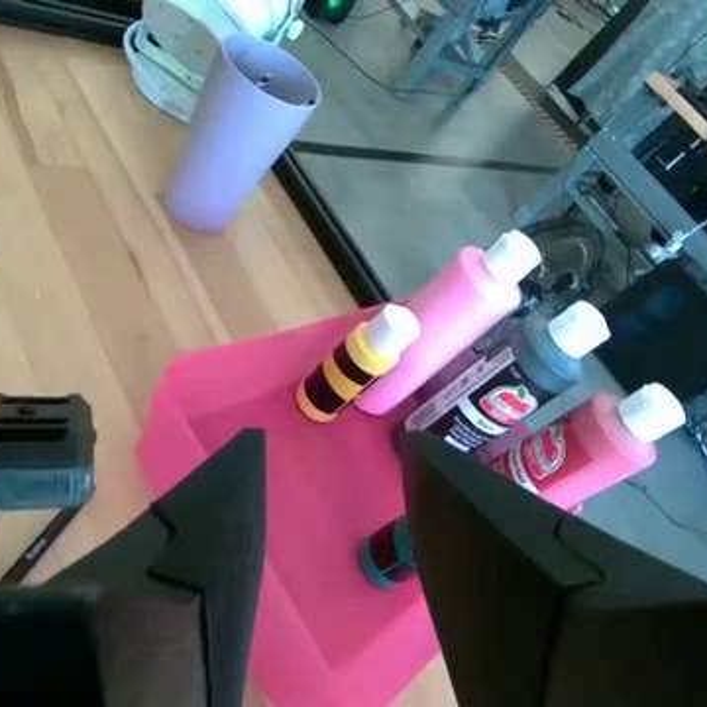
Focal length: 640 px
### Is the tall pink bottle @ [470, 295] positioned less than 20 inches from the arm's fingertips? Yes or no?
yes

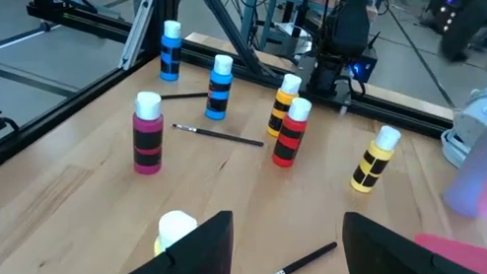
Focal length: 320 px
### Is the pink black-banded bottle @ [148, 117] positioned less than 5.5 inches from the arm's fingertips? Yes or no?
no

